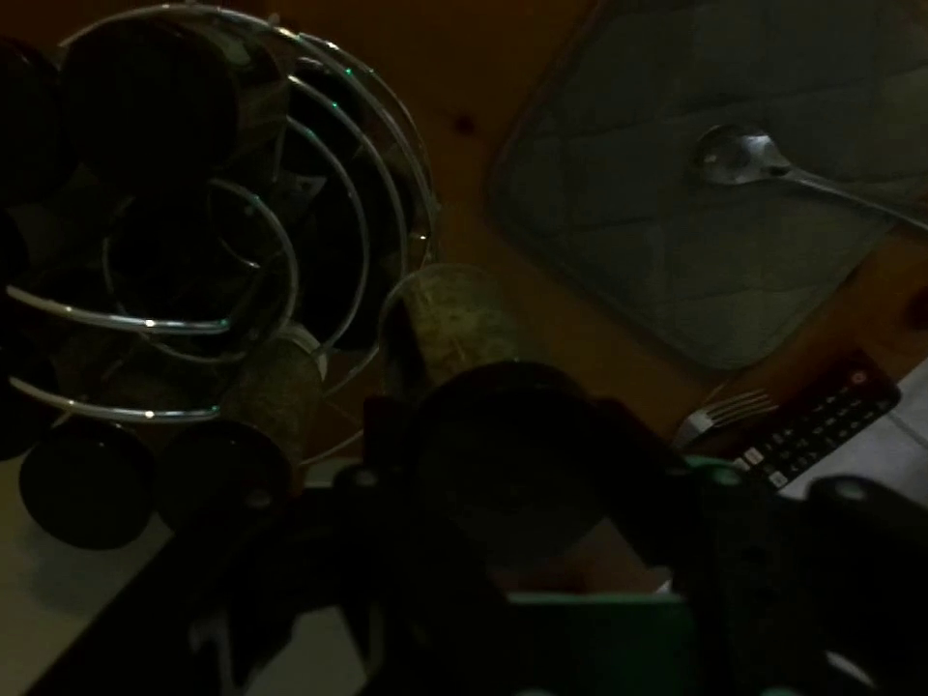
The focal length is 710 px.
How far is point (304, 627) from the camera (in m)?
0.473
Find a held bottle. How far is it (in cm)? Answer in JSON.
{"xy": [459, 325], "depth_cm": 18.8}
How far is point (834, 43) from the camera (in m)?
0.363
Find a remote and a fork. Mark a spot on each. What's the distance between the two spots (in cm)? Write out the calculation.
Remote: pixel (817, 420), depth ≈ 43.2 cm
Fork: pixel (727, 413), depth ≈ 45.2 cm
Difference across the image ≈ 4.5 cm
Depth difference = 45.2 - 43.2 = 2.0 cm
Total distance = √(difference across the image² + depth difference²) = √(4.5² + 2.0²) = 4.9 cm
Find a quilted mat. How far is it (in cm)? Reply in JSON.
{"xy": [712, 213], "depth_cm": 40.0}
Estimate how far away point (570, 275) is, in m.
0.425
